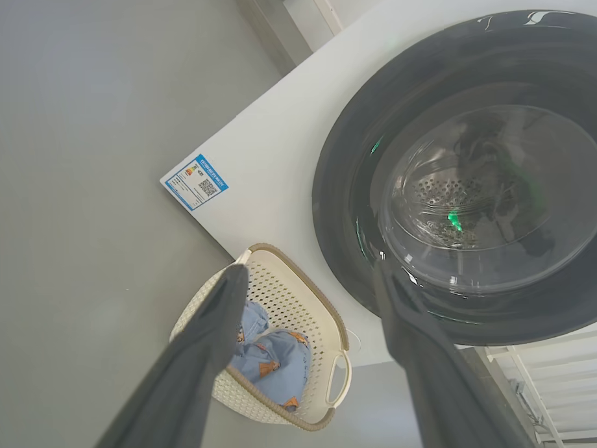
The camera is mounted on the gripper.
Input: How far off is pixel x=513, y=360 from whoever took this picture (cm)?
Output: 170.3 cm.
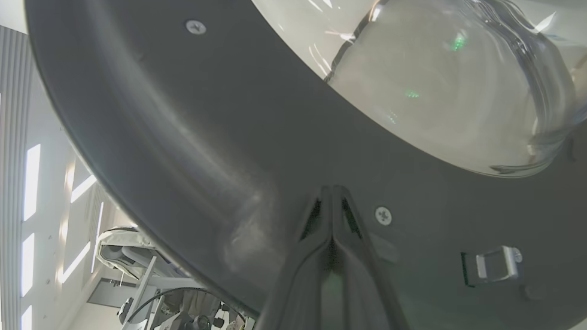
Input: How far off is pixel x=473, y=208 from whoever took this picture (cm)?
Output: 14.6 cm.
